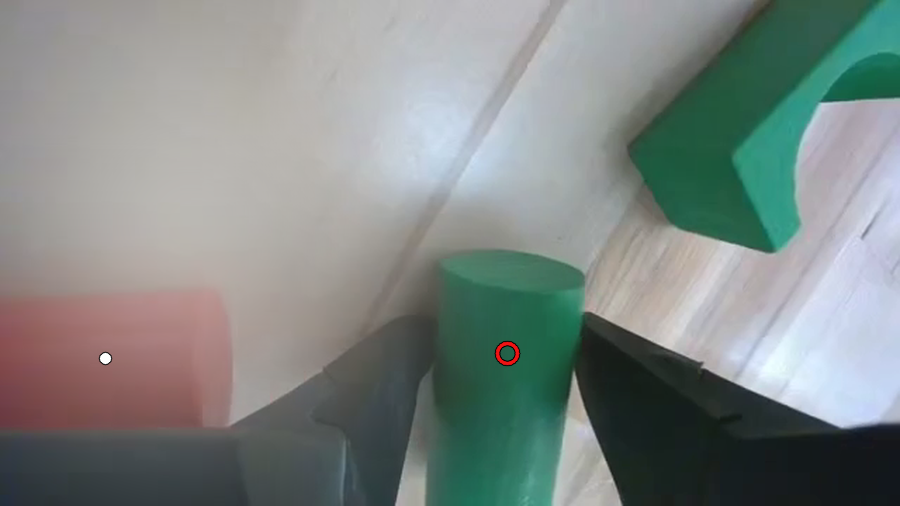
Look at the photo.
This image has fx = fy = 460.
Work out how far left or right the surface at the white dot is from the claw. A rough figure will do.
left by 61 mm
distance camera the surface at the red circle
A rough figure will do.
about 83 mm
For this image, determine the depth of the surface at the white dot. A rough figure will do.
about 64 mm
